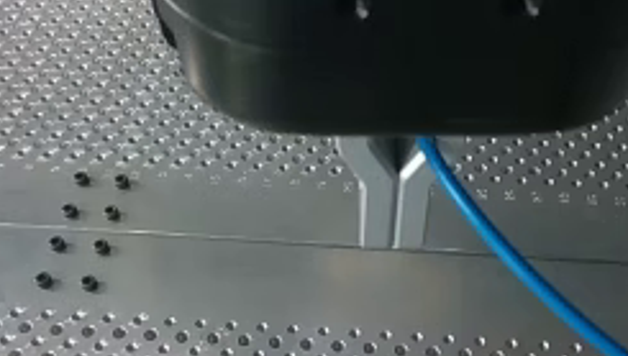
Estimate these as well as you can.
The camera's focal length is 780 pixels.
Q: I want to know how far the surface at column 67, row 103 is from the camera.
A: About 63.6 centimetres
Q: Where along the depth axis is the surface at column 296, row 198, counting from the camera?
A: About 57.0 centimetres
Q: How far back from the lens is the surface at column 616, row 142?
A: About 60.6 centimetres
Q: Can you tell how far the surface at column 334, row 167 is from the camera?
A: About 59.0 centimetres
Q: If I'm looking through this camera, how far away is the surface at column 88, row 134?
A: About 61.4 centimetres
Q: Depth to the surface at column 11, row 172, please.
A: About 58.7 centimetres
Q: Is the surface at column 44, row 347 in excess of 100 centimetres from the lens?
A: No
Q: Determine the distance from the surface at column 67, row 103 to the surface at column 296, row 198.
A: About 21.1 centimetres
